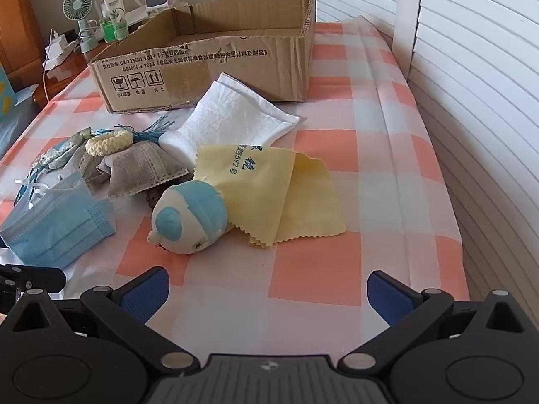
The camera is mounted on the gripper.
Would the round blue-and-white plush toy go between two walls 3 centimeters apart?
nope

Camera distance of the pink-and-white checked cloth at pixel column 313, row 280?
18.4 centimeters

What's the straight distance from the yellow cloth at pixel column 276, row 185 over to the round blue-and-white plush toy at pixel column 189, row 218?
6.2 centimeters

